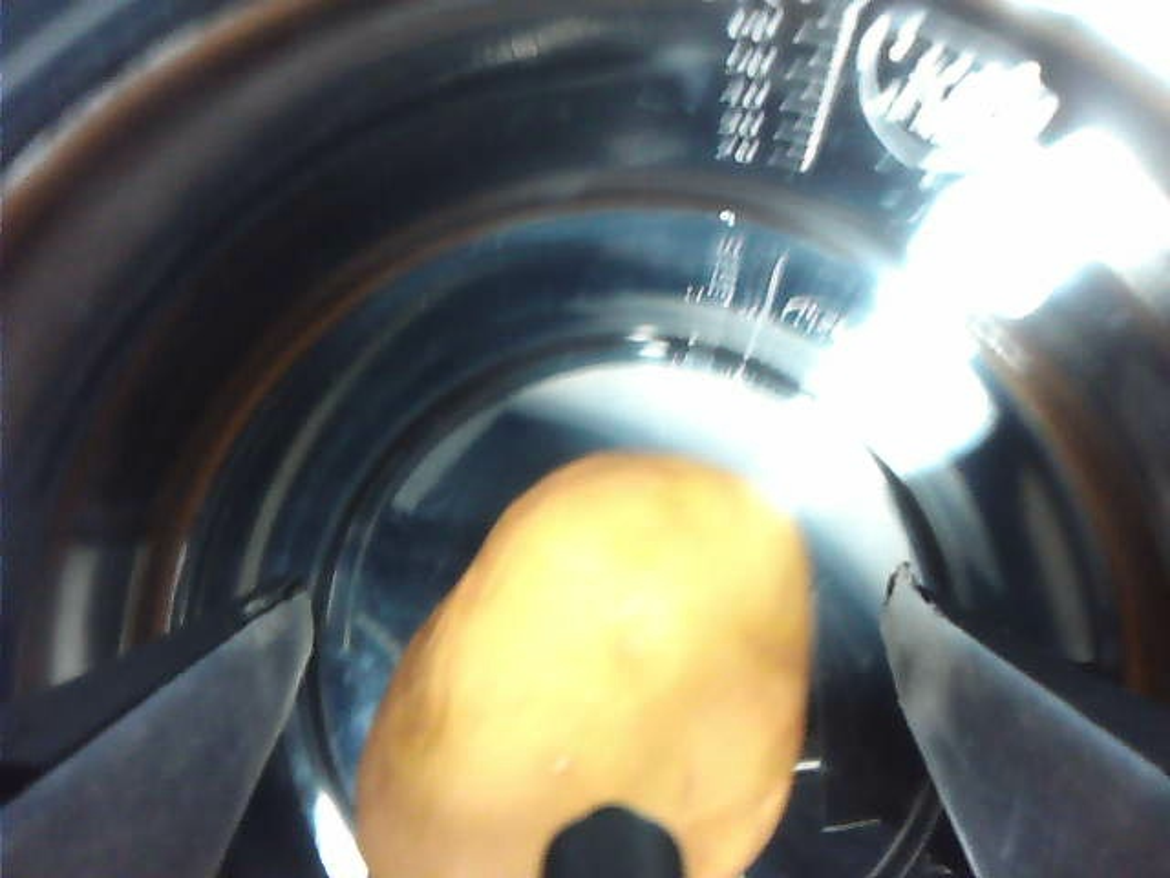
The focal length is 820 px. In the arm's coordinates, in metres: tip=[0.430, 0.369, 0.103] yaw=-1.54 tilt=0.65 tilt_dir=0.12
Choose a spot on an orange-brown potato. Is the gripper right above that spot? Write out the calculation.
Orange-brown potato: at (615, 653)
Going straight down, the gripper lands at: (599, 595)
Offset right in the image: about 0.005 m
Offset up in the image: about -0.010 m
Image right, in the arm's axes = (cos(yaw), sin(yaw)) = (cos(-1.54), sin(-1.54)) = (0.031, -1.000)
Image up, in the arm's axes = (-sin(yaw), cos(yaw)) = (1.000, 0.031)
Move = offset right * image right + offset up * image up = 0.005 * (0.031, -1.000) + (-0.010) * (1.000, 0.031) = (-0.010, -0.005) m
New position = tip + move = (0.430, 0.369) + (-0.010, -0.005) = (0.420, 0.364) m
Length of the move = sqrt((-0.010)^2 + (-0.005)^2) = 0.011 m
Lined up (within 0.02 m)? 0.011 < 0.02, so yes
